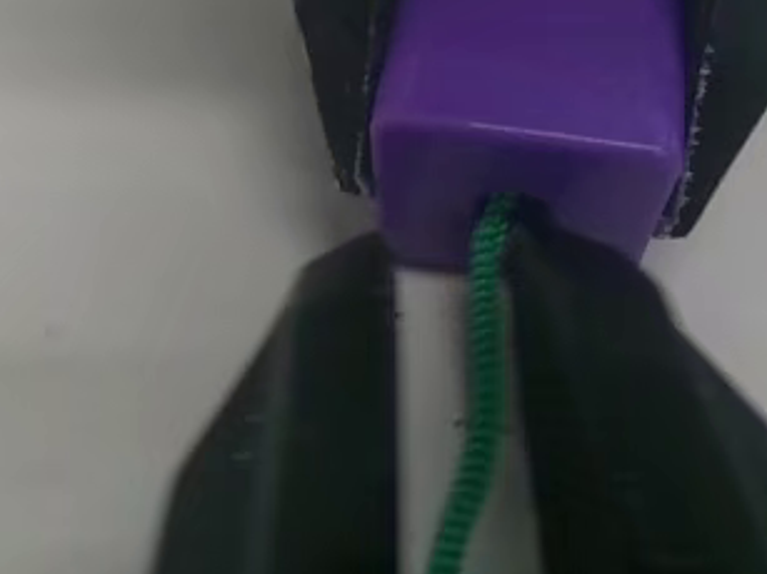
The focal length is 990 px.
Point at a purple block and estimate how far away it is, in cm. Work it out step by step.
Location: (533, 58)
Opposite edges: (381, 88), (683, 88)
Size in pixels = 683 - 381 = 302 px
Physical size ≈ 2.8 cm
Depth = focal length * physical size / size in pixels = 990 * 2.8 / 302 = 9.2 cm
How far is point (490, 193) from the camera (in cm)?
9.3
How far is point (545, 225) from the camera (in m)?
0.094
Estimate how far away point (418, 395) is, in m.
0.096
